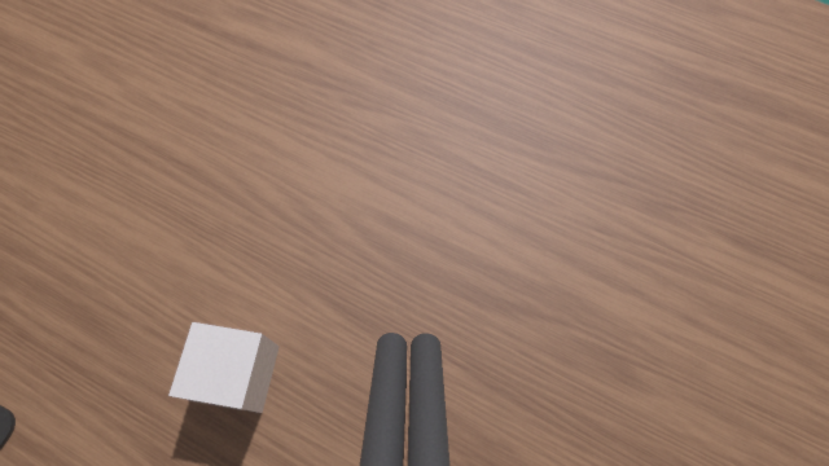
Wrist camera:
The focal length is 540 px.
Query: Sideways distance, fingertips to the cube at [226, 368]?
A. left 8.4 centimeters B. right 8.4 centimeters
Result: A.
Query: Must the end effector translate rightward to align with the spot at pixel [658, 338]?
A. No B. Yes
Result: B.
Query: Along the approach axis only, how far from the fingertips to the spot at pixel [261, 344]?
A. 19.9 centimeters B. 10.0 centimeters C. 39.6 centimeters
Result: B.
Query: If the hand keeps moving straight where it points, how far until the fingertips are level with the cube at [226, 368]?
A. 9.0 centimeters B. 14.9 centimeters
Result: A.
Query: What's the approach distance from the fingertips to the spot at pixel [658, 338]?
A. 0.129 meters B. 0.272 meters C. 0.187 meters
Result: A.
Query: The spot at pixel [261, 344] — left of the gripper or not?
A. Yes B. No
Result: A.
